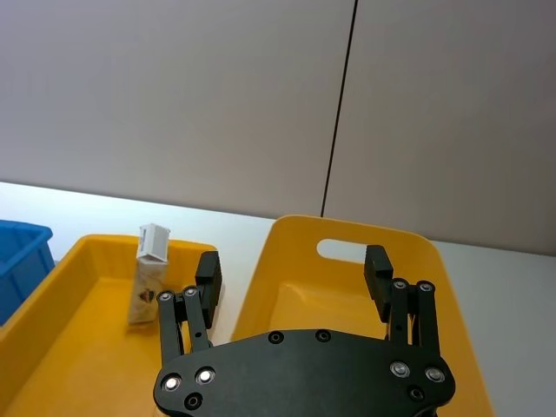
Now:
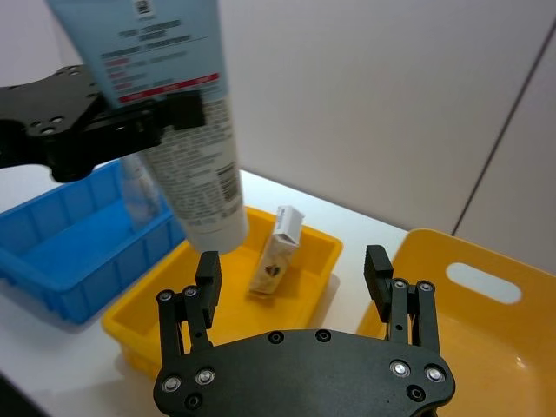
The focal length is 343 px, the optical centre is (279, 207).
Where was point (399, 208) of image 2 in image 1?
[270, 201]
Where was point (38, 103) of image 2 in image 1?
out of view
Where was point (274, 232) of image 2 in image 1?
[138, 255]
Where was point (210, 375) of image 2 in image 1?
on the gripper
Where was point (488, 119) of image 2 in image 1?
[324, 105]
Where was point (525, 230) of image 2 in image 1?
[376, 197]
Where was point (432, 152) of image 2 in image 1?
[285, 142]
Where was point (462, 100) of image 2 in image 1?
[299, 90]
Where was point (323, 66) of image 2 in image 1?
[162, 73]
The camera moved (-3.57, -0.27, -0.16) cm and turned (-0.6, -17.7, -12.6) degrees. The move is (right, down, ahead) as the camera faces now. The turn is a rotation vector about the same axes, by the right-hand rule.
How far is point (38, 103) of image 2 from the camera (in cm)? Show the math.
In image 1: out of view, so can't triangulate
Estimated depth ≈ 15.3 cm
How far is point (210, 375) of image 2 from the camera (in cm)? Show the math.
In image 1: it moves with the camera, so can't triangulate
Estimated depth ≈ 10.8 cm
